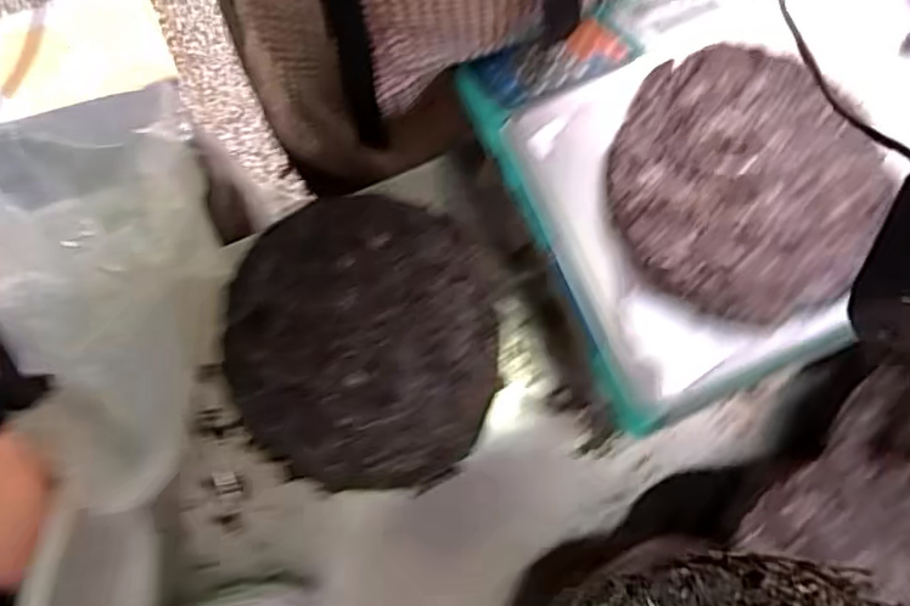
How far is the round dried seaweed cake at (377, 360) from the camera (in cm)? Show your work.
Endpoints: (360, 192), (360, 491)
Actual size: about 21.2 cm
Size in pixels = 491 - 192 = 299 px
Focal length: about 730 px
Distance = focal length * actual size / size in pixels = 730 * 21.2 / 299 = 51.8 cm
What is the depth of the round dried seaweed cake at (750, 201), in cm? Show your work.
Endpoints: (605, 185), (897, 185)
Actual size: about 20.5 cm
Size in pixels = 897 - 605 = 292 px
Distance = focal length * actual size / size in pixels = 730 * 20.5 / 292 = 51.2 cm
